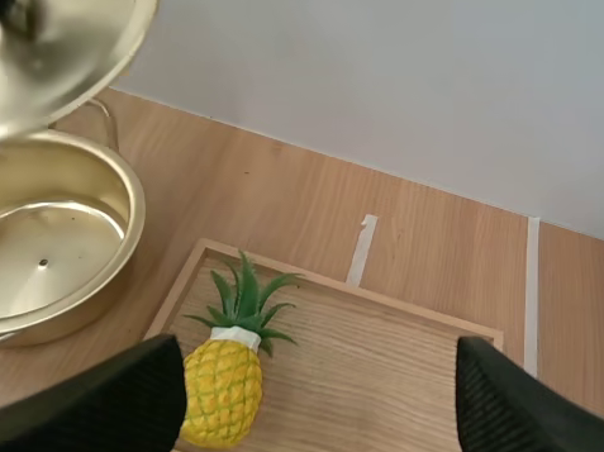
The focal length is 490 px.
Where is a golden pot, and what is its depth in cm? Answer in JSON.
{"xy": [56, 201], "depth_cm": 39.8}
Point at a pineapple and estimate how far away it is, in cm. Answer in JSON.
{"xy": [222, 370], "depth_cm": 30.0}
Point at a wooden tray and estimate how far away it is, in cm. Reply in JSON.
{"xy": [351, 439], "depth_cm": 34.5}
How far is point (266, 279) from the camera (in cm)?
40.3
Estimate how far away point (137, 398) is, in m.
0.094
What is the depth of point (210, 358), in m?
0.305
